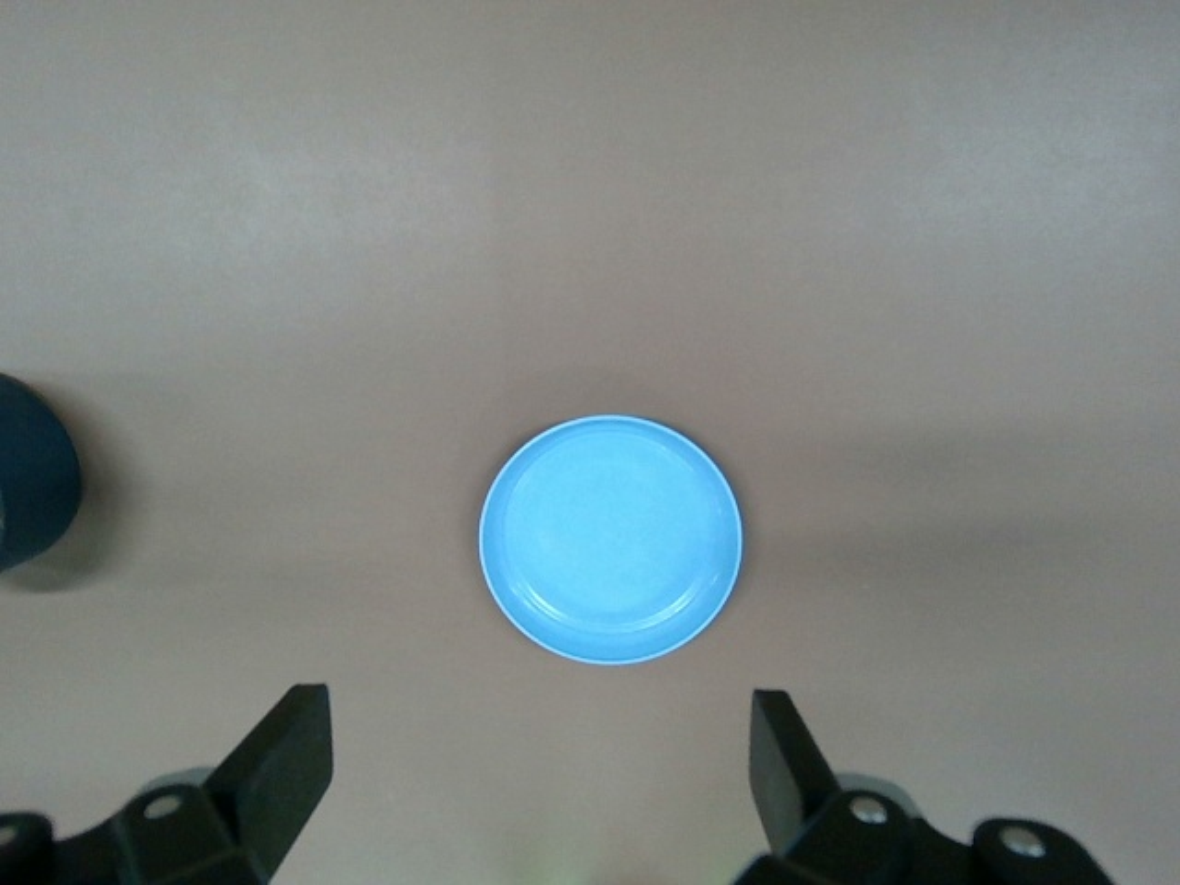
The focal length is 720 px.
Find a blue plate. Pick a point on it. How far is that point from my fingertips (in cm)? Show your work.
Where the fingertips would meet: pixel (547, 705), depth ≈ 16.4 cm
Blue plate: pixel (613, 520), depth ≈ 55.0 cm
Forward = object depth - fingertip depth = 55.0 - 16.4 = 38.6 cm
Right of the fingertips ≈ 2.5 cm
Down from the fingertips ≈ -0.2 cm
Distance = √(forward² + right² + down²) = √(38.6² + 2.5² + (-0.2)²) = 38.7 cm
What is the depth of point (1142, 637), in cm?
56.3
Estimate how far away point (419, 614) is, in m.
0.580
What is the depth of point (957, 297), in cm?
51.5
